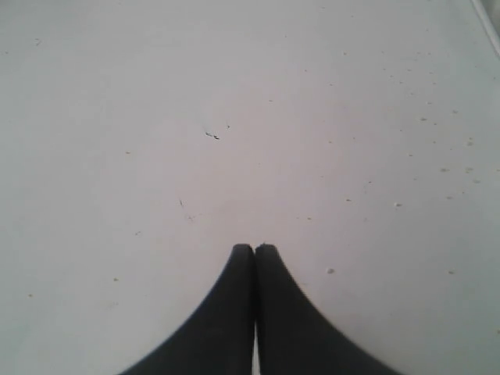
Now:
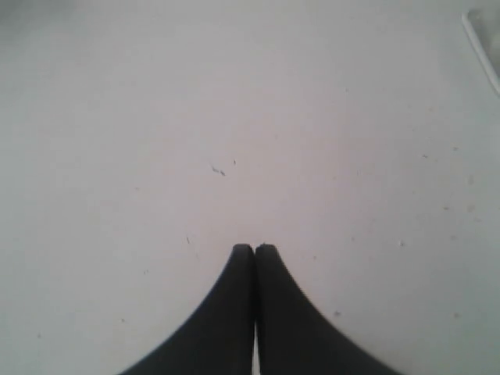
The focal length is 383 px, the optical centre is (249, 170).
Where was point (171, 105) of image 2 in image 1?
[162, 68]
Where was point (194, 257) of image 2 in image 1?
[187, 221]
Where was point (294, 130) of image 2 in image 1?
[289, 93]
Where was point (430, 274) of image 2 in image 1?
[426, 236]
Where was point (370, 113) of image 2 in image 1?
[368, 75]
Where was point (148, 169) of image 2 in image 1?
[139, 134]
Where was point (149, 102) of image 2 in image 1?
[139, 65]
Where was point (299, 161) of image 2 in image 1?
[295, 124]
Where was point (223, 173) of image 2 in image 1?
[216, 137]
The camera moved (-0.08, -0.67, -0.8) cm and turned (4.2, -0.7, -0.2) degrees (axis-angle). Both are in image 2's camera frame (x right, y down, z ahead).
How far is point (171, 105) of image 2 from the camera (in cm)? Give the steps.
Match in image 1: (162, 68)
Lens distortion: small
Corrected for the turn = (162, 68) rotated by (-4.2, 0.7, 0.2) degrees = (169, 97)
Disparity in y = 97 − 105 = -8 px, too small to triangulate
Depth by eye ≈ 39.8 cm
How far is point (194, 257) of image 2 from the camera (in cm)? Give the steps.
Match in image 1: (187, 221)
Lens distortion: small
Corrected for the turn = (187, 221) rotated by (-4.2, 0.7, 0.2) degrees = (191, 250)
Disparity in y = 250 − 257 = -7 px, too small to triangulate
Depth by eye ≈ 26.6 cm
